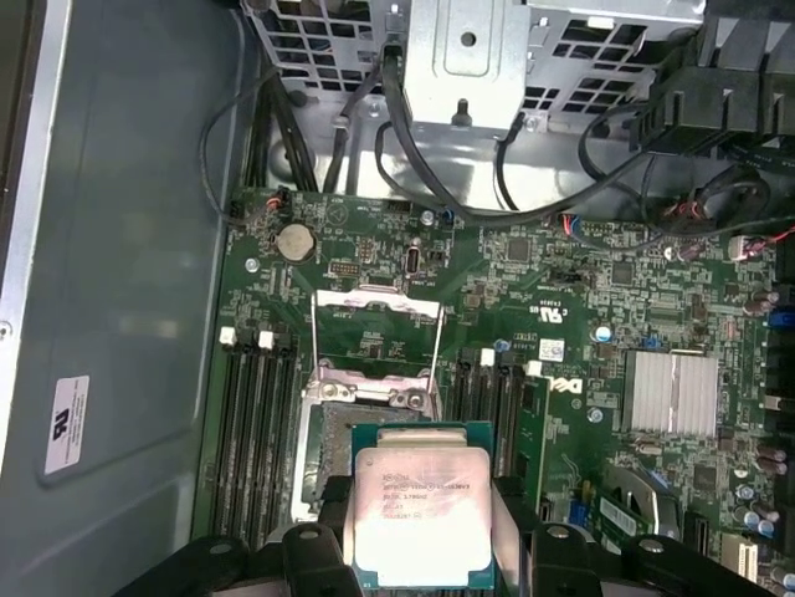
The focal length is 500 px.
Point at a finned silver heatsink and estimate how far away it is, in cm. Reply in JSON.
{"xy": [672, 388], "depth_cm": 25.6}
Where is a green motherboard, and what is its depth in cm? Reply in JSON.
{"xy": [553, 326], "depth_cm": 26.9}
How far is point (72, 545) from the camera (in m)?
0.17
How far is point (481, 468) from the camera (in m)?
0.15
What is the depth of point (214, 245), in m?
0.27
